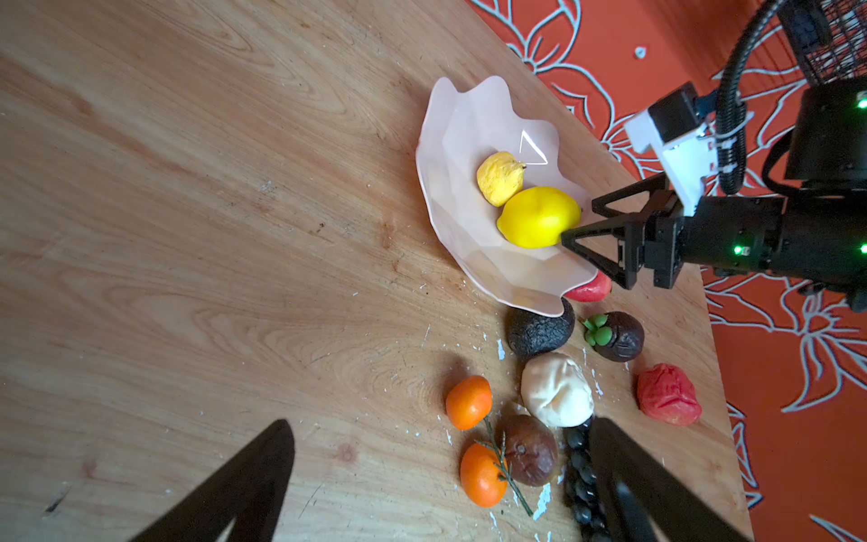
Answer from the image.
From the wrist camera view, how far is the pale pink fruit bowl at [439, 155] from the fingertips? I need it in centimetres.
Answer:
27.1 cm
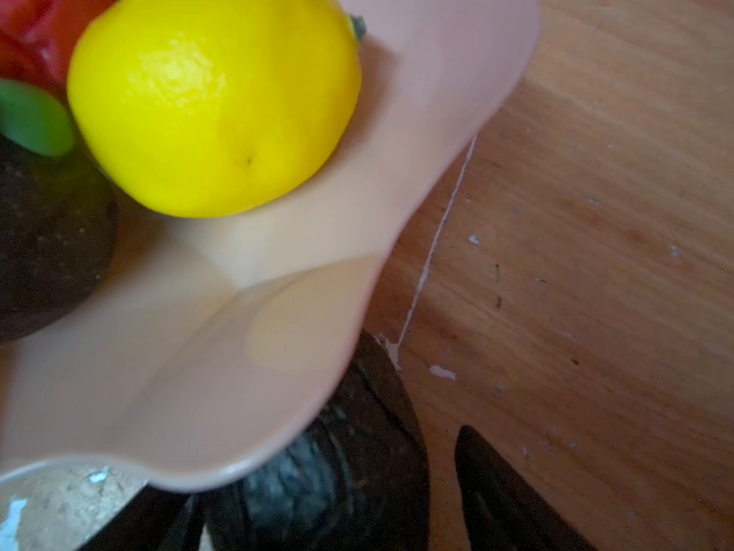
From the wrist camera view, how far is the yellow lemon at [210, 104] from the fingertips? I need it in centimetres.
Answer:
9.4 cm
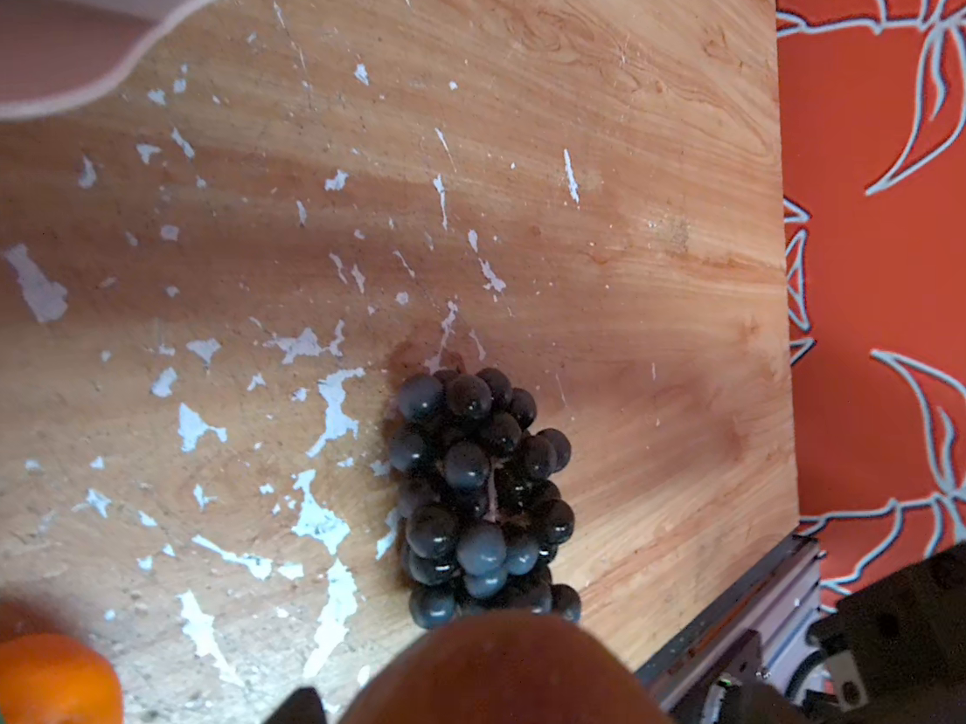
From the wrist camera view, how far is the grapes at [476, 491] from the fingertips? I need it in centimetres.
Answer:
13.6 cm
